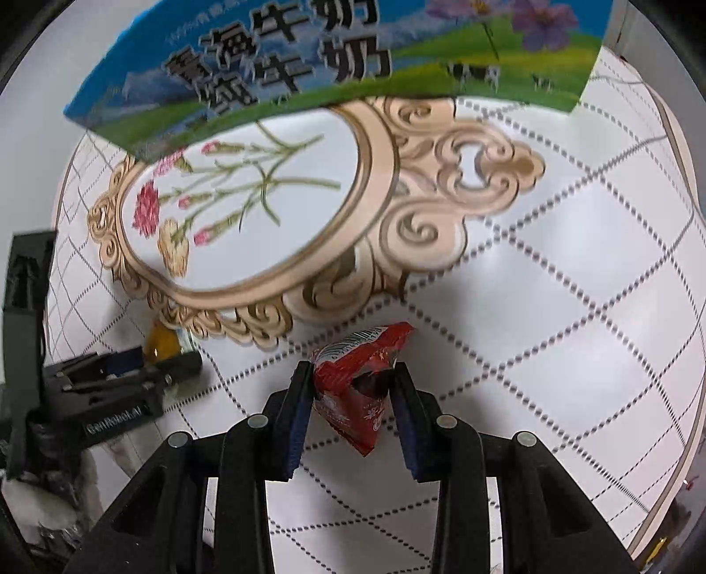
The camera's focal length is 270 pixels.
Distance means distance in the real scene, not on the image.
Q: distance between the spot at pixel <532, 254> and the spot at pixel <206, 216>? Tell me briefly.

Straight line: 19.6 cm.

Checking: how far is the spot at pixel <504, 195> from my camera right now? Tell me briefly.

About 11.4 cm.

I'd like the distance from the camera to the spot at pixel <401, 468>. Tell me briefly.

Around 12.2 cm.

depth from camera for the spot at pixel <206, 216>
Tell me briefly.

Its depth is about 16.2 cm.

what depth is the spot at pixel <392, 185> at
Tell me briefly.

About 13.1 cm.

From the camera, how far is the spot at pixel <484, 266>? Tell me briefly.

That's 11.7 cm.

Estimate the distance from the camera to the spot at pixel <532, 254>. Tell me briefly.

Around 10.9 cm.

